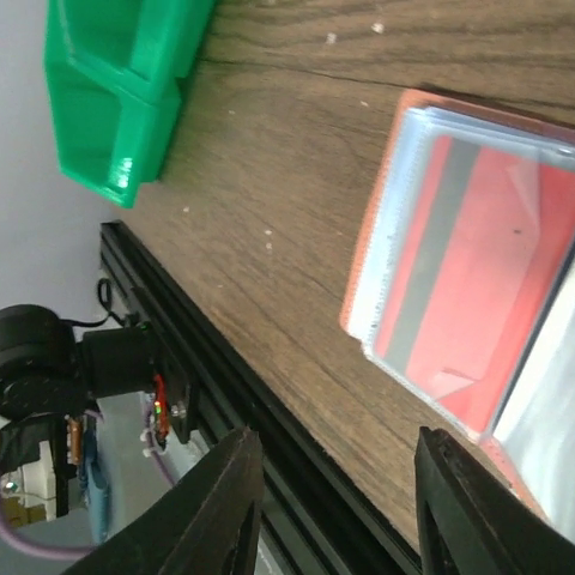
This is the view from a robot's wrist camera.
Find the depth of the red credit card. ~140 millimeters
how long the red credit card is? ~85 millimeters
